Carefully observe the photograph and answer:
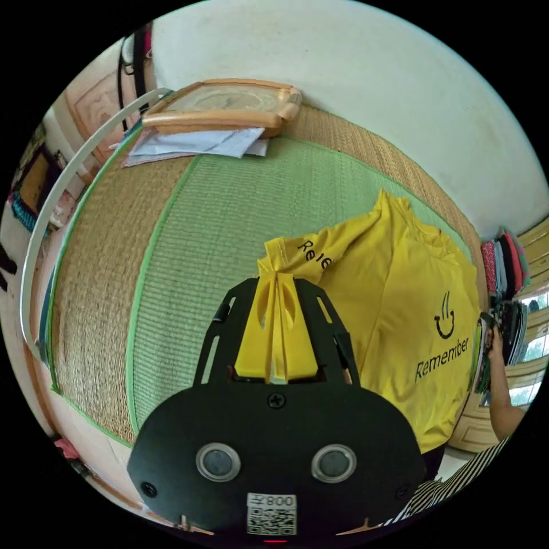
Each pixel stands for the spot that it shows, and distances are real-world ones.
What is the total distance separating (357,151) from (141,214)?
40.5 cm

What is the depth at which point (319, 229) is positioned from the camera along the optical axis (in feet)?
0.617

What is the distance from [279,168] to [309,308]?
207 mm

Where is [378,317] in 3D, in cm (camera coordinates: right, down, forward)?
(13.6, 5.1, 18.6)

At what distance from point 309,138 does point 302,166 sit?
9.5 cm

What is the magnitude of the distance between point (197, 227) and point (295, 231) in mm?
114

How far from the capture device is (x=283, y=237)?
6.99 inches

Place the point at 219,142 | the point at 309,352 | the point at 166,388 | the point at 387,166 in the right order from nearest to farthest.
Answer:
the point at 309,352, the point at 166,388, the point at 219,142, the point at 387,166

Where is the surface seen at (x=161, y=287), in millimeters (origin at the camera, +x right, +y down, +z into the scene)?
(-124, 8, 146)

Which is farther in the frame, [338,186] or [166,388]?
[338,186]

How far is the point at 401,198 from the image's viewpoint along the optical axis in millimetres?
236

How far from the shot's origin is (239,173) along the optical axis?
0.186 m

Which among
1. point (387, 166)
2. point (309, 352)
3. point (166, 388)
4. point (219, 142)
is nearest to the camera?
point (309, 352)

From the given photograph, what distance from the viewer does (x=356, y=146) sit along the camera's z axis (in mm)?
252

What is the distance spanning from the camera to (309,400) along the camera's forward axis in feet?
0.151

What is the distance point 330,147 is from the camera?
23.2cm

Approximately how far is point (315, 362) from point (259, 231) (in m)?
0.148

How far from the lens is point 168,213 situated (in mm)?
160

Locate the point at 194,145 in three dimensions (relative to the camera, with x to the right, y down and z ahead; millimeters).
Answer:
(-123, -198, 168)

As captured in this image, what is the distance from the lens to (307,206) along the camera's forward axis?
0.630ft

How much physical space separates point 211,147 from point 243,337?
0.812ft

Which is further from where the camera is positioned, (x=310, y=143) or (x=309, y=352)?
(x=310, y=143)

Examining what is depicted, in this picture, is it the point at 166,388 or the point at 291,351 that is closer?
the point at 291,351
